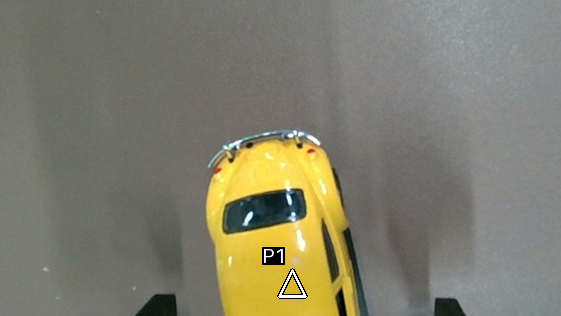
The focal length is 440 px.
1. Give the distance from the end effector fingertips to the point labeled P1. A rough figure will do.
I'd put it at 4 centimetres.
